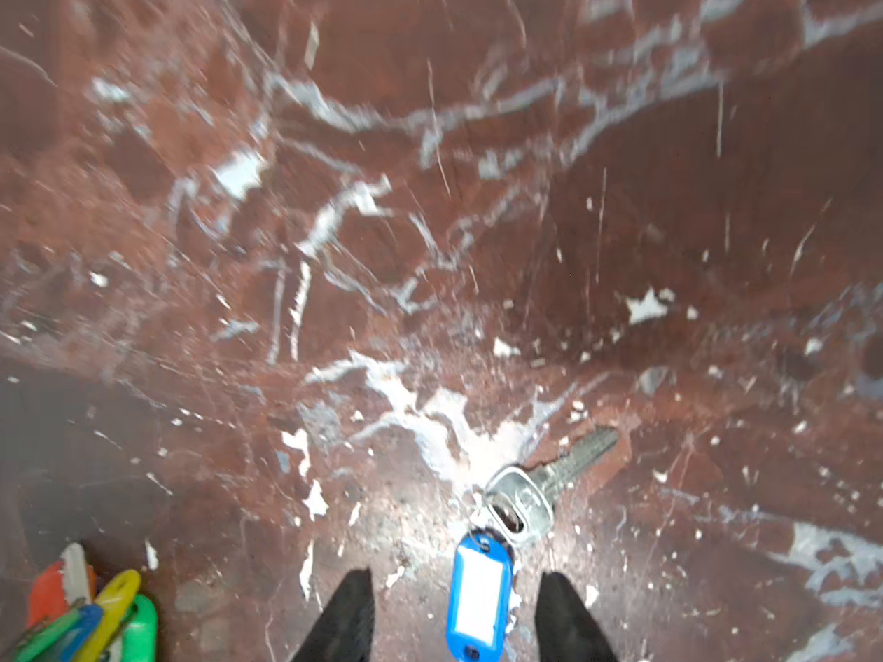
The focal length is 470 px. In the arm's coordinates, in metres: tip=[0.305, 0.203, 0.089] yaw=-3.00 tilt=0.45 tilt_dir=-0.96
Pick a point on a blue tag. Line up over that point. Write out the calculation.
Blue tag: pixel (477, 602)
Going straight down, the gripper lands at: (491, 455)
Gap right in the image ≈ -0.005 m
Gap up in the image ≈ -0.053 m
Image right, in the arm's axes = (cos(yaw), sin(yaw)) = (cos(-3.00), sin(-3.00)) = (-0.990, -0.141)
Image up, in the arm's axes = (-sin(yaw), cos(yaw)) = (0.141, -0.990)
Move = gap right · image right + gap up · image up = -0.005 · (-0.990, -0.141) + (-0.053) · (0.141, -0.990) = (-0.003, 0.053) m
New position = tip + move = (0.305, 0.203) + (-0.003, 0.053) = (0.302, 0.256) m
Distance to move = √((-0.003)² + 0.053²) = 0.053 m
Lined up before moving (within 0.02 m)? 0.053 ≥ 0.02, so no
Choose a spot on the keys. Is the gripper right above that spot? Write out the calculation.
Keys: pixel (551, 481)
Going straight down, the gripper lands at: (491, 455)
Gap right in the image ≈ 0.022 m
Gap up in the image ≈ -0.007 m
Image right, in the arm's axes = (cos(yaw), sin(yaw)) = (cos(-3.00), sin(-3.00)) = (-0.990, -0.141)
Image up, in the arm's axes = (-sin(yaw), cos(yaw)) = (0.141, -0.990)
Move = gap right · image right + gap up · image up = 0.022 · (-0.990, -0.141) + (-0.007) · (0.141, -0.990) = (-0.023, 0.004) m
New position = tip + move = (0.305, 0.203) + (-0.023, 0.004) = (0.282, 0.207) m
Distance to move = √((-0.023)² + 0.004²) = 0.023 m
Lined up (within 0.02 m)? 0.023 ≥ 0.02, so no
